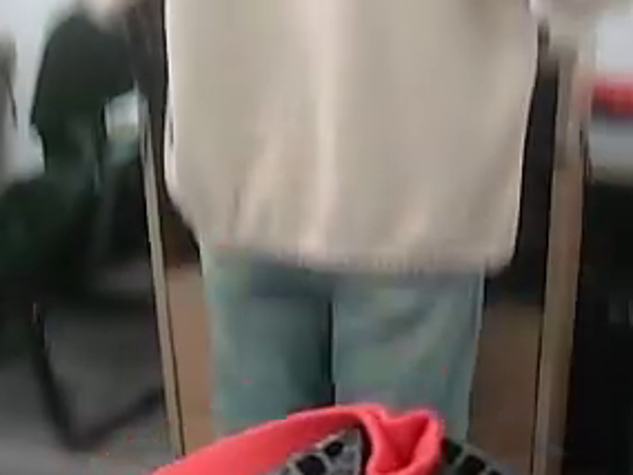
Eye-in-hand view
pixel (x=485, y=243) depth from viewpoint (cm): 102.6
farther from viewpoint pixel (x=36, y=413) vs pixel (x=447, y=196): pixel (x=36, y=413)
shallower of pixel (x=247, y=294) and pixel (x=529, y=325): pixel (x=247, y=294)
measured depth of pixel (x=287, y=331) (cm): 111.7
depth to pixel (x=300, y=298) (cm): 110.0
